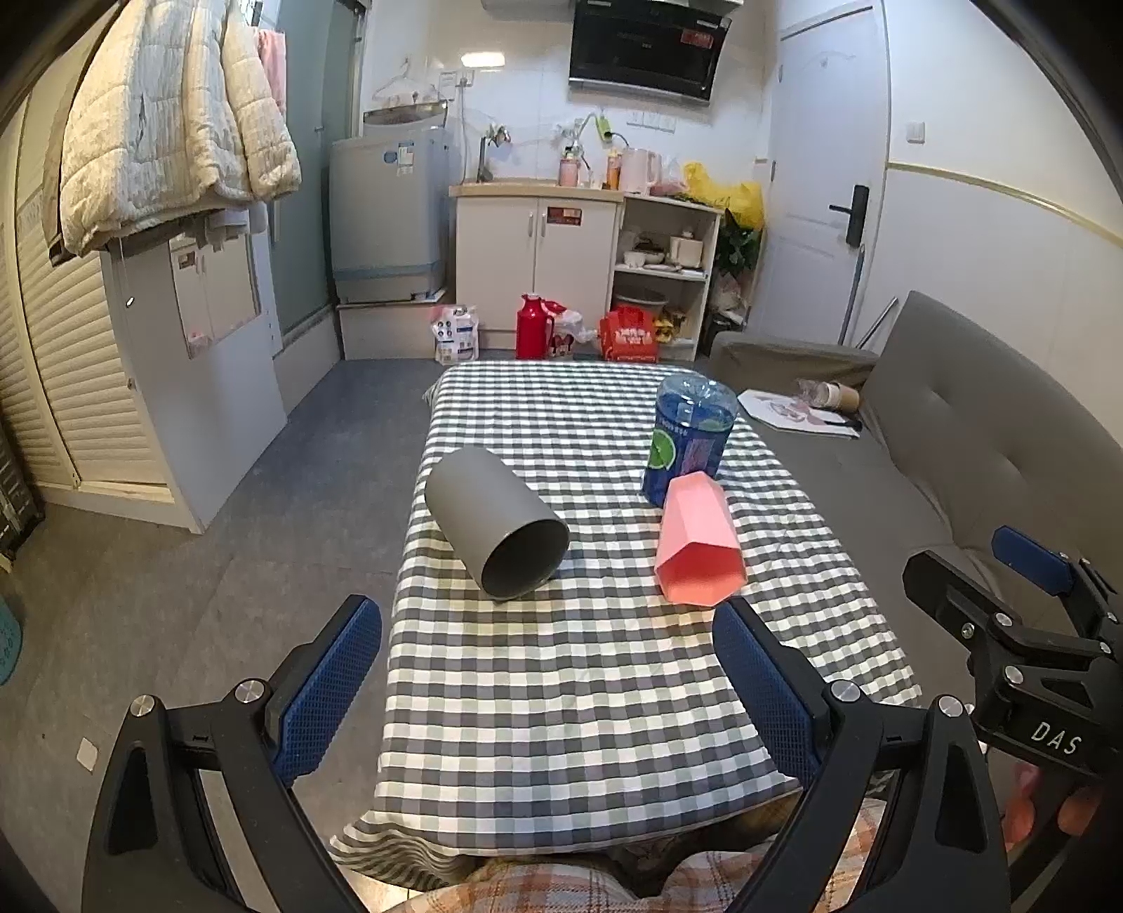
A curtain drawn across the picture starting from the right side would cover which first, the gray cup at (474, 524) or the blue cup at (695, 410)?
the blue cup

If you stuck a marker halfway between the gray cup at (474, 524) and the blue cup at (695, 410), which side of the marker would the gray cup at (474, 524) be on, left or right?
left

